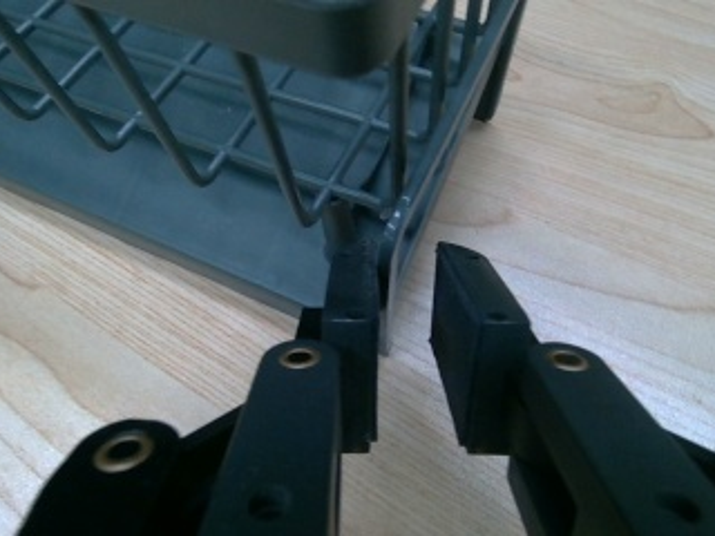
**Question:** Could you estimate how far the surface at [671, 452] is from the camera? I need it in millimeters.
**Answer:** about 52 millimeters

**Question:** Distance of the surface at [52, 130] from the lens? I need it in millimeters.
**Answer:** about 166 millimeters

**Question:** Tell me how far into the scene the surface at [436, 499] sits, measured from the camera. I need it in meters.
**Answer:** about 0.119 meters

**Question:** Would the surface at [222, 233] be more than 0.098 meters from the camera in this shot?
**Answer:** yep

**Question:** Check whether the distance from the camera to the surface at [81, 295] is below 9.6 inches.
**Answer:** yep

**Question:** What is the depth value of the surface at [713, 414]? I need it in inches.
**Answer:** about 4.8 inches

